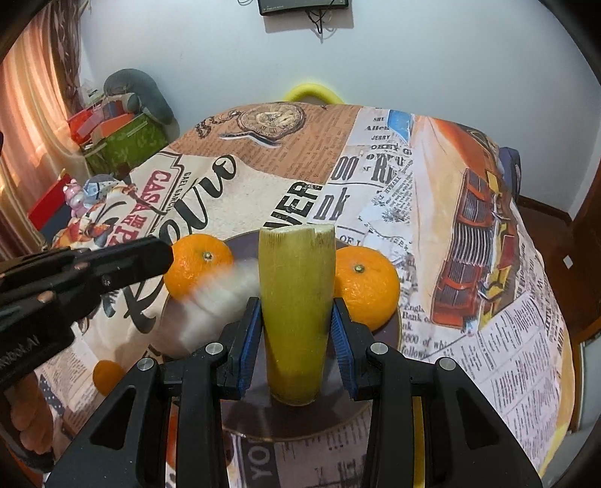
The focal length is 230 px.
further back: the point at (326, 279) or the point at (196, 212) ... The point at (196, 212).
the point at (284, 99) camera range ... 101cm.
estimated 3D distance, the point at (196, 212) to the point at (332, 322) ... 24cm.
